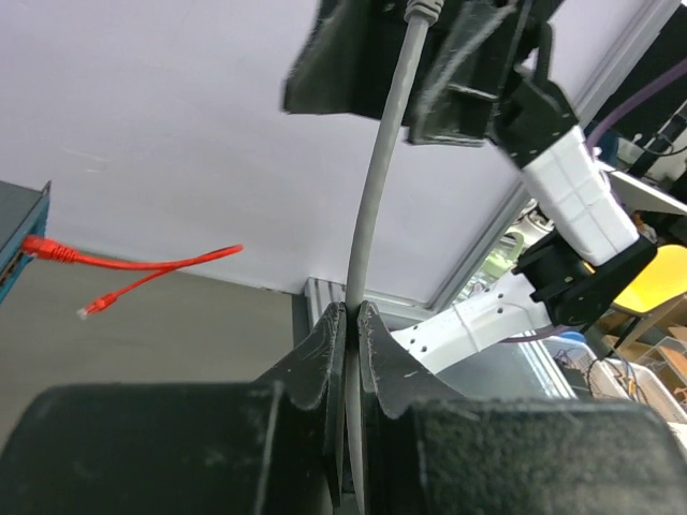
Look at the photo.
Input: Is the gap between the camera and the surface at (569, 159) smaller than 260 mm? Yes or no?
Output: No.
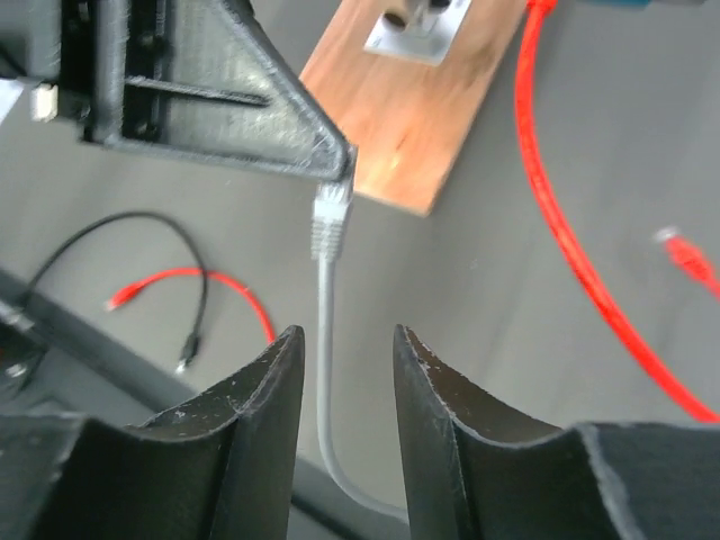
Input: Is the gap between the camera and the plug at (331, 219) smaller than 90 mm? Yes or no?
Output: No.
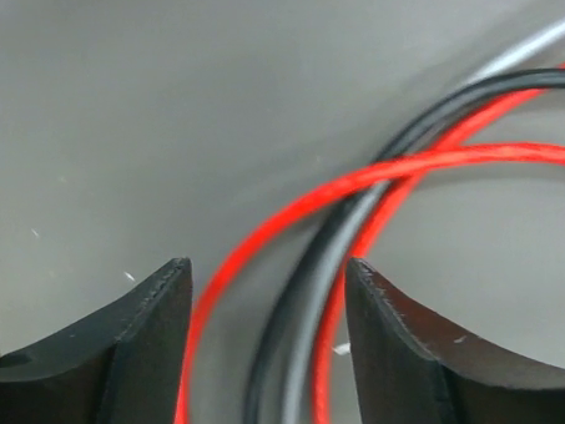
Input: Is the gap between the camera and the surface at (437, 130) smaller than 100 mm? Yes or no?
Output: No.
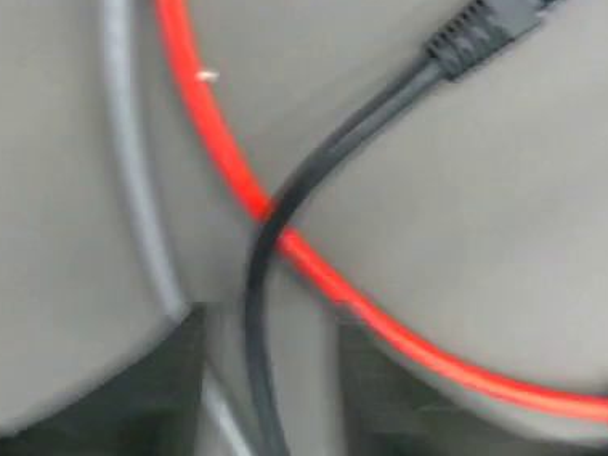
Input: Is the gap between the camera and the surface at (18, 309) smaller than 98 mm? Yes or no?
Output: No.
